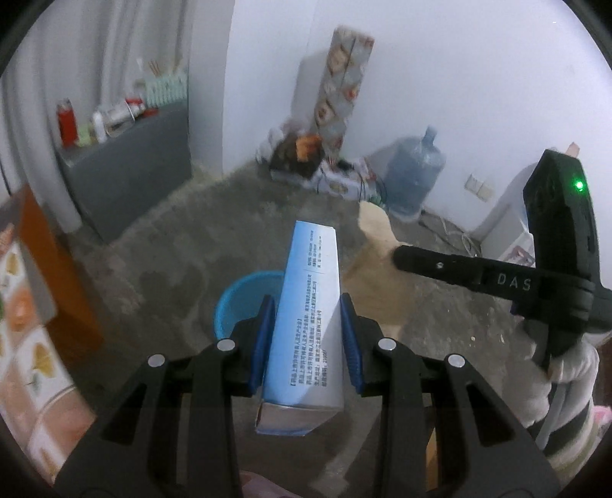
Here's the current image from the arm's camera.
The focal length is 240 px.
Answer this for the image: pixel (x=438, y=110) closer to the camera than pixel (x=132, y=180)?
Nope
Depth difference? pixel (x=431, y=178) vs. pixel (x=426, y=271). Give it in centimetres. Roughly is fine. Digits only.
86
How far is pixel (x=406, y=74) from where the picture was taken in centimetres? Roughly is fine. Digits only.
88
